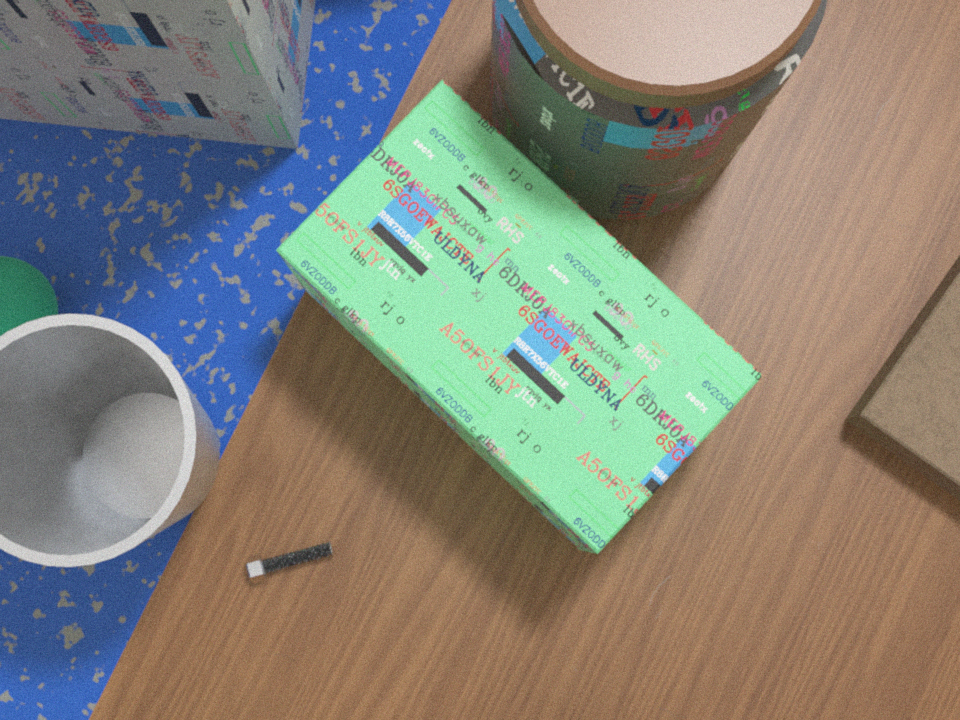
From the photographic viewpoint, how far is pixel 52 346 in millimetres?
415

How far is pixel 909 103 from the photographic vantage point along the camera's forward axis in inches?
19.84

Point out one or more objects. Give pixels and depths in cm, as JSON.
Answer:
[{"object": "bolt", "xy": [285, 560], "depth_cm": 48.1}, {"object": "cup", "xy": [95, 441], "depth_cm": 48.7}]

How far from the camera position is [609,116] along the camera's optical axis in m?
0.380

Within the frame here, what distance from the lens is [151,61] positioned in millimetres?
418

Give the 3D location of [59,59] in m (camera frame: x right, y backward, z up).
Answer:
(-0.119, -0.425, 0.085)

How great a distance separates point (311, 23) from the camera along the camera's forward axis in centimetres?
50.4

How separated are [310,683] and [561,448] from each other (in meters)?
0.129

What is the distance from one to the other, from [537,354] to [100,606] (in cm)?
17.4

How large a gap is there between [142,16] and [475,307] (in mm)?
119

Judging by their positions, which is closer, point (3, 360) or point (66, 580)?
point (3, 360)

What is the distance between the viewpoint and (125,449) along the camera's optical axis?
48.6 cm

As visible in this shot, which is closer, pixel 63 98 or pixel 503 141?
pixel 503 141

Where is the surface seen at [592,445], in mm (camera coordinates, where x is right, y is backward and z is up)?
(31, -417, -24)

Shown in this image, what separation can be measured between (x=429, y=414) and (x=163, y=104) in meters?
0.130

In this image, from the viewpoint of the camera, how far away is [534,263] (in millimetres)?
423

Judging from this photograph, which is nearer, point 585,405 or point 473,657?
point 585,405

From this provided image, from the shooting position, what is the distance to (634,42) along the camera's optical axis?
363mm
